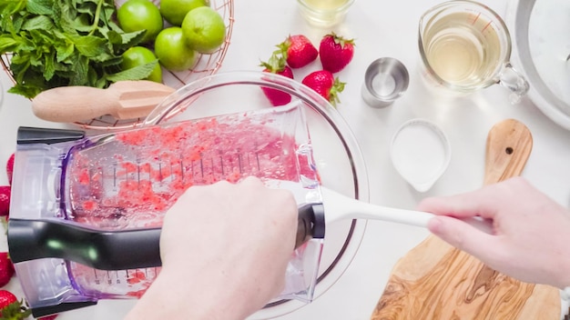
How far back from the lens is the wooden utensil at pixel (x=99, y=102)? I need it in meters.
Answer:
0.80 metres
Estimate the distance from the camera to the lime at pixel (x=204, y=29). I need it in meters.
Answer:
0.83 metres
The blender handle at pixel (x=84, y=244) or the strawberry at pixel (x=280, y=70), which one's closer?
Answer:
the blender handle
